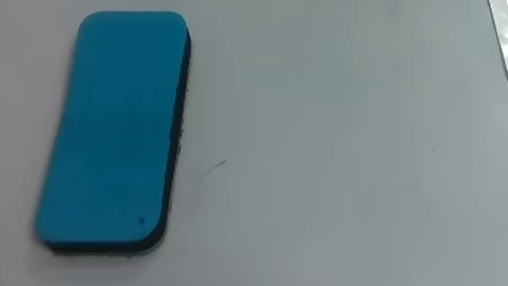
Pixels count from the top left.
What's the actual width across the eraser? ~57 mm
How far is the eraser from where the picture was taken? ~407 mm
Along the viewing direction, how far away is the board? ~453 mm
